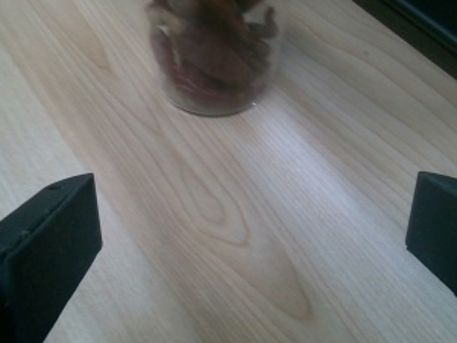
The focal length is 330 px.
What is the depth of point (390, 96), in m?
0.170
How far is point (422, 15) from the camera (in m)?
0.170
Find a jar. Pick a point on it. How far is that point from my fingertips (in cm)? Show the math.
Where the fingertips would meet: at (247, 180), depth ≈ 11.2 cm
Jar: at (216, 17), depth ≈ 11.6 cm
Ahead = object depth - fingertip depth = 11.6 - 11.2 = 0.4 cm
Right of the fingertips ≈ -1.1 cm
Down from the fingertips ≈ -5.7 cm
Distance = √(ahead² + right² + down²) = √(0.4² + (-1.1)² + (-5.7)²) = 5.8 cm
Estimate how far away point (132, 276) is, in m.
0.133
